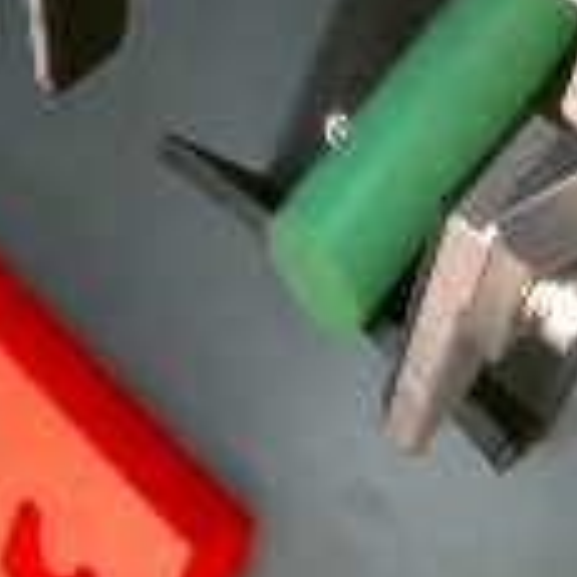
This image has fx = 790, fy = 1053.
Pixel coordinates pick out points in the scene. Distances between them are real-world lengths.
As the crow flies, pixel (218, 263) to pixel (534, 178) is 21.4cm.
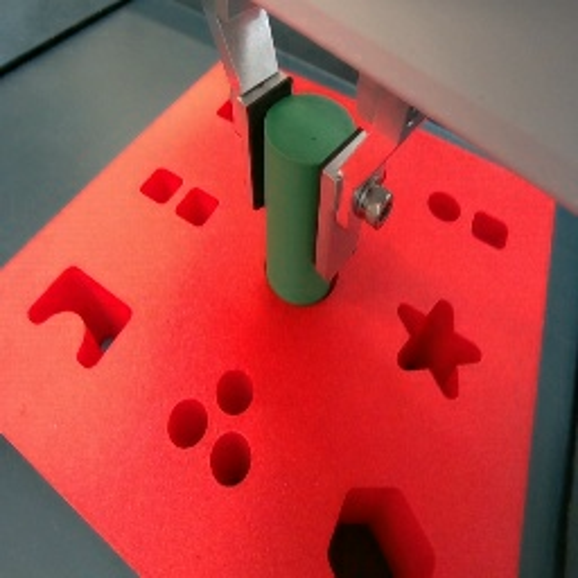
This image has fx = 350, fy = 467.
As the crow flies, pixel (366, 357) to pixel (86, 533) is 14.1cm.
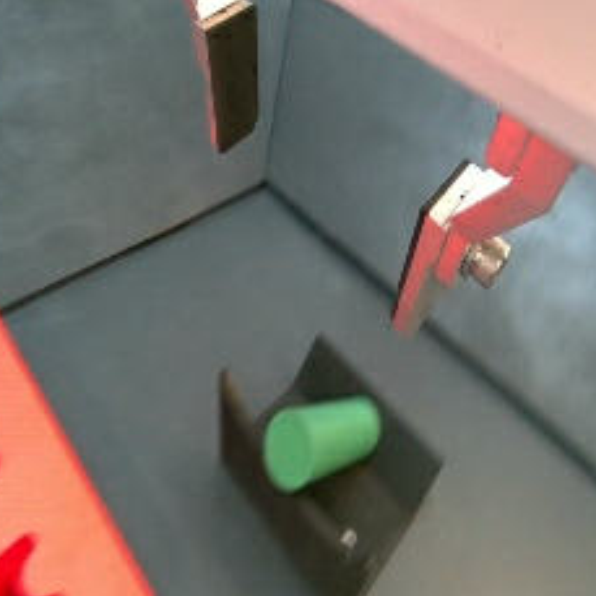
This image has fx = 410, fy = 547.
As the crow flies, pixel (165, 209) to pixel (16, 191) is 13.8cm.
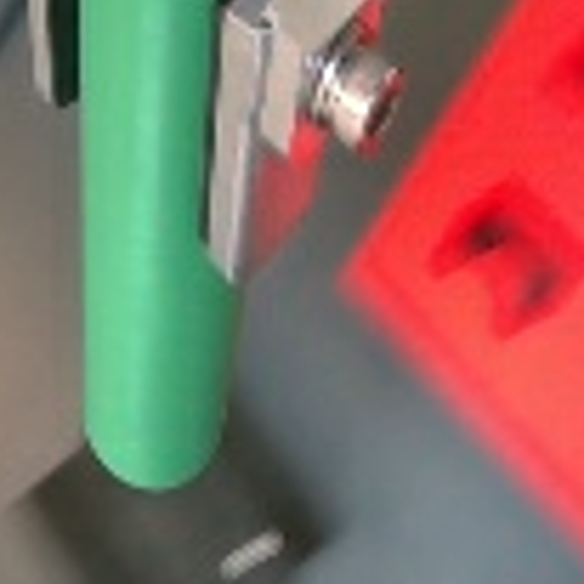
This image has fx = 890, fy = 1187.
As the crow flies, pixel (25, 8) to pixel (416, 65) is 22.4cm.
